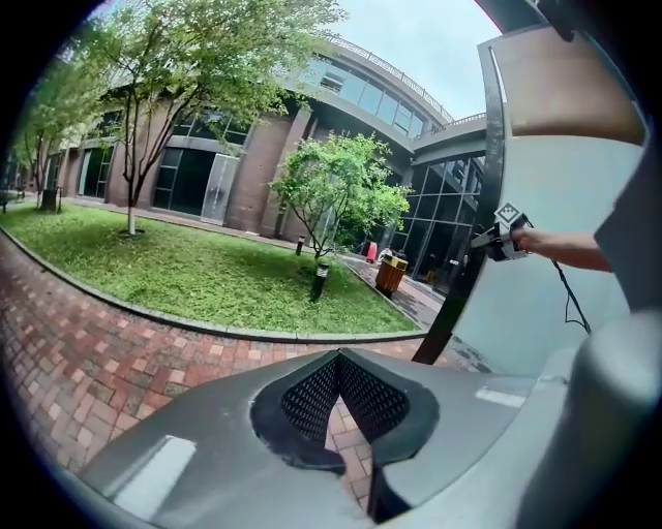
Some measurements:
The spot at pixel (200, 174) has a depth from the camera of 405 centimetres.
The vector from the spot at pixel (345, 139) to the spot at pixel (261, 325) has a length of 300 centimetres.
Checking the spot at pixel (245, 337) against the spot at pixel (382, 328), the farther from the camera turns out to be the spot at pixel (382, 328).
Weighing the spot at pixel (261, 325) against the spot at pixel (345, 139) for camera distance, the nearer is the spot at pixel (261, 325).
